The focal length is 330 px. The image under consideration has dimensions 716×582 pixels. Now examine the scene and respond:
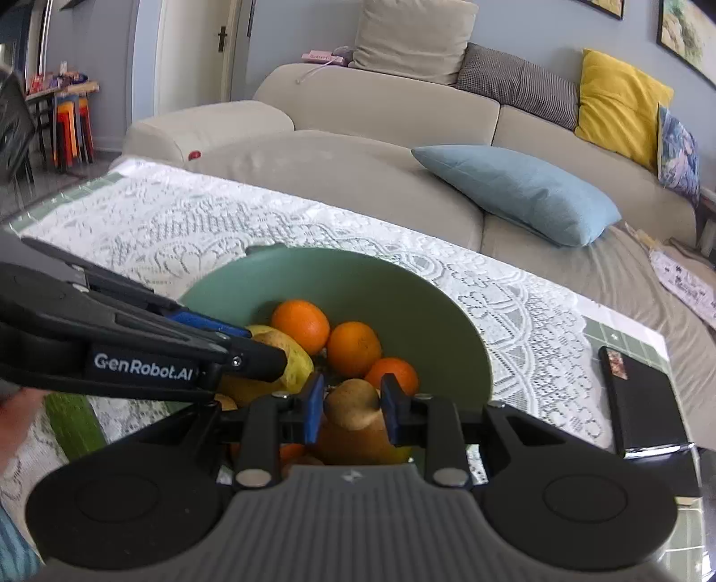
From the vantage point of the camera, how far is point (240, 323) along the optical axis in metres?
0.25

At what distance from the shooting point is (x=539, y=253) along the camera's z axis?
21.72 inches

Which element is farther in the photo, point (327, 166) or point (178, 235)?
point (327, 166)

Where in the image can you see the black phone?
[640, 398]

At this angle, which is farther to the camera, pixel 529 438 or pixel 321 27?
pixel 321 27

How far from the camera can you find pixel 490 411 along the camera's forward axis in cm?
8.4

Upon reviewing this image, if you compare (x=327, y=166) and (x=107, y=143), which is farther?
(x=107, y=143)

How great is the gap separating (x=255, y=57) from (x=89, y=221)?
141.5 centimetres

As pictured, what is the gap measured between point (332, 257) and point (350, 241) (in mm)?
195

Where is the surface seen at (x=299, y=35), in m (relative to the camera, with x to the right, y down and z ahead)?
(-0.249, -1.242, 1.186)

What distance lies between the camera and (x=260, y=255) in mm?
246

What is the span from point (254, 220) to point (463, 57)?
1134mm

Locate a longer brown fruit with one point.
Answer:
(351,403)

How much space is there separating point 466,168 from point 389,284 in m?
0.52

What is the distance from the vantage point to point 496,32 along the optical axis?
3.018 feet

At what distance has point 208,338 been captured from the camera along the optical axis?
116 mm

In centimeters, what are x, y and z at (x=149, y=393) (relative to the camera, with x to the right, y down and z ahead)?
(-5.8, 2.6, 8.0)

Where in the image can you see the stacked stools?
(72,130)

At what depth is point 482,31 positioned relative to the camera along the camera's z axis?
93.7 cm

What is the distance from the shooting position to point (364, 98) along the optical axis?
3.582 feet
